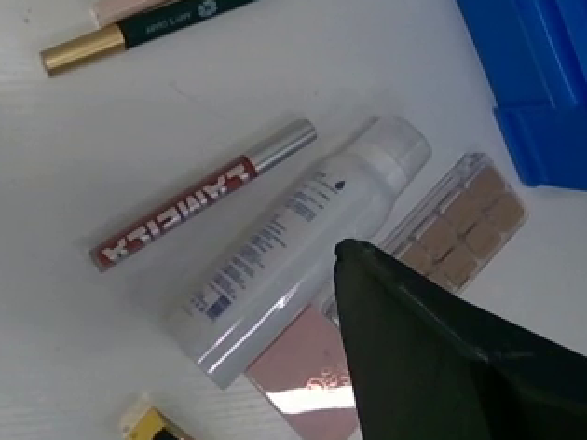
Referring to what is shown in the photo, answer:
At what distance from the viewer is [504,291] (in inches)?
18.18

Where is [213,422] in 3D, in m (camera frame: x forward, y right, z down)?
(0.393, -0.043, 0.107)

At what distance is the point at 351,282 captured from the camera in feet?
0.471

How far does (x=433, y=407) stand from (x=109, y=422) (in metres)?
0.301

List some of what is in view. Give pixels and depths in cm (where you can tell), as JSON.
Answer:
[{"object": "black-gold pencil", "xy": [170, 19], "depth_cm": 34.2}, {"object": "flat pink palette", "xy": [312, 371], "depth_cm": 40.4}, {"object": "red-silver pencil", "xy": [192, 204], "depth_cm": 36.1}, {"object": "clear tube", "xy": [304, 247]}]

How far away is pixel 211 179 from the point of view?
0.366 m

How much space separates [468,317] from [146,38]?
27.2 cm

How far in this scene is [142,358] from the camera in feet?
1.220

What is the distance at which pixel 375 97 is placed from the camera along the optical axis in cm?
40.9

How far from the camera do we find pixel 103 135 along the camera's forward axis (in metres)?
0.348

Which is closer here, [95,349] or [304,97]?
[95,349]

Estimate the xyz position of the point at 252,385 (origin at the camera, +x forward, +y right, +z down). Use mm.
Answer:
(400, -23, 88)

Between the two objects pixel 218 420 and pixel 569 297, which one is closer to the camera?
pixel 218 420

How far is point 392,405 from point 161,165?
0.264m

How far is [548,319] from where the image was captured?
479mm

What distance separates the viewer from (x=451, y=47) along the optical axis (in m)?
0.425

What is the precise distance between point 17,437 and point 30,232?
0.102 meters

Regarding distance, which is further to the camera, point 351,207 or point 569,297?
point 569,297
